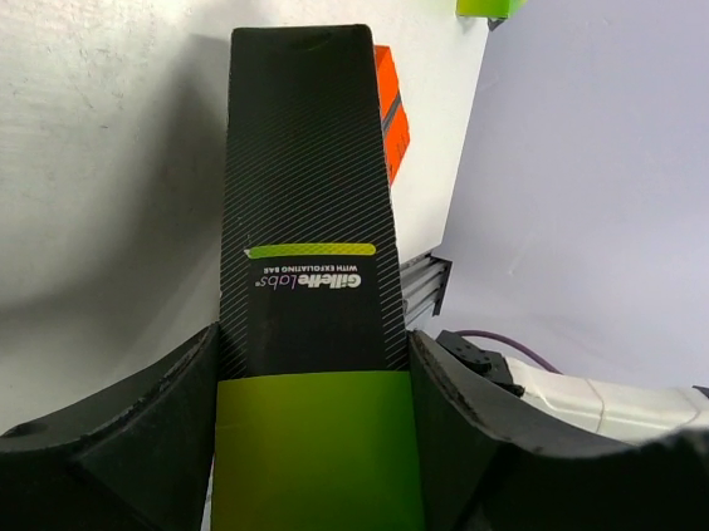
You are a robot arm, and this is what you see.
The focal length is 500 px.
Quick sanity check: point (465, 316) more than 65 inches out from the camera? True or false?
False.
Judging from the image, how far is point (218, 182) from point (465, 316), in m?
0.633 metres.
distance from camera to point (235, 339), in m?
0.131 metres.
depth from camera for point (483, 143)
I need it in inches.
29.5 inches.
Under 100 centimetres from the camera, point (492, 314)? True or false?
True.
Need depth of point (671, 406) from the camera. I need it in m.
0.460 metres.
